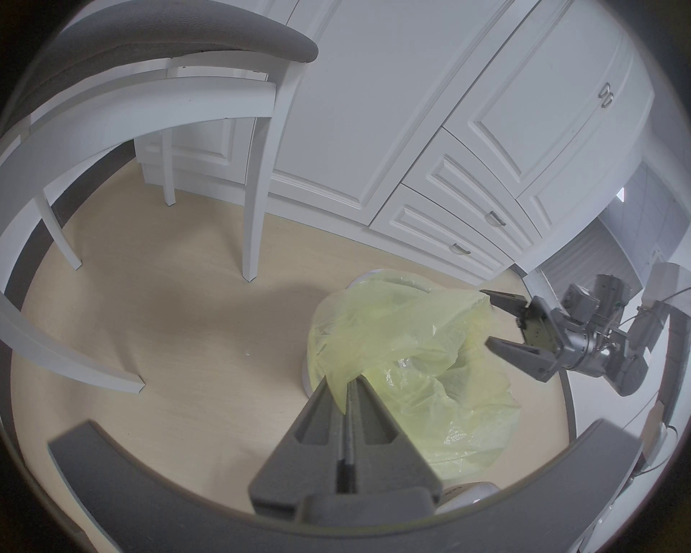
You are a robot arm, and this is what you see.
nearer to lens (the spot at (183, 318) / the spot at (286, 223)): the spot at (183, 318)
lens-to-spot at (301, 386) distance: 13 inches
range to the spot at (509, 240): 25 inches
